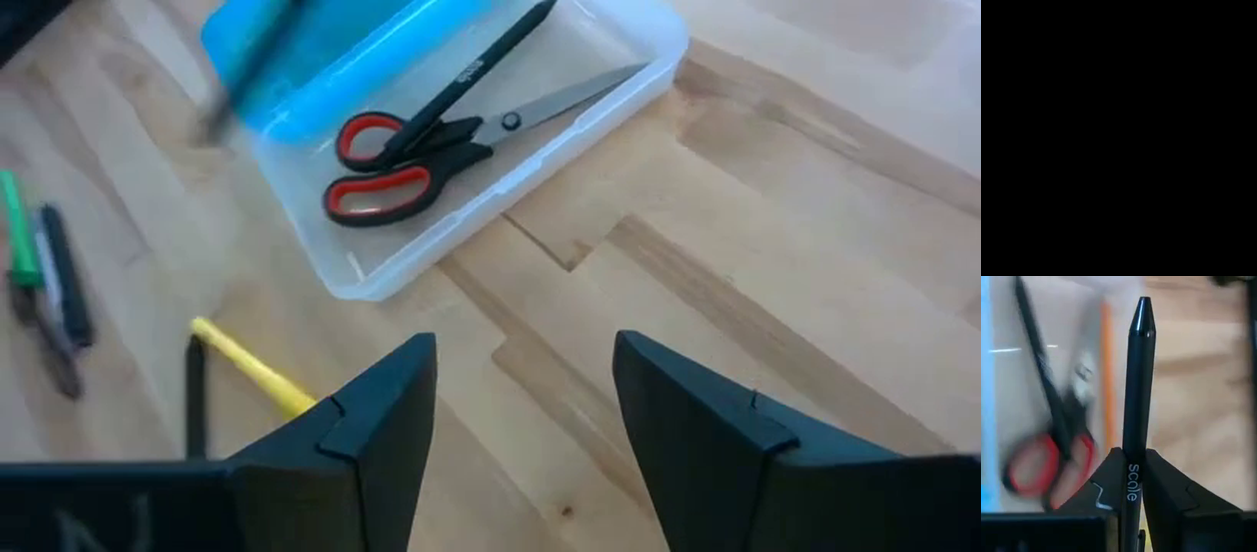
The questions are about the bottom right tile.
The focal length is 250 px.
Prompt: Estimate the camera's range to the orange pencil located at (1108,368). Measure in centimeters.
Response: 24.0 cm

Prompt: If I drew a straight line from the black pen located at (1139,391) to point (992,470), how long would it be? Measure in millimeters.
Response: 137 mm

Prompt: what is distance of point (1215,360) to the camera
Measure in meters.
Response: 0.378 m

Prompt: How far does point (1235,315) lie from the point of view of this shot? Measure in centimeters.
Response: 42.0 cm

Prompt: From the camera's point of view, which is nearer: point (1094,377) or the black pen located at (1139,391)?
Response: the black pen located at (1139,391)

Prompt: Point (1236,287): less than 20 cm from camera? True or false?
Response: false

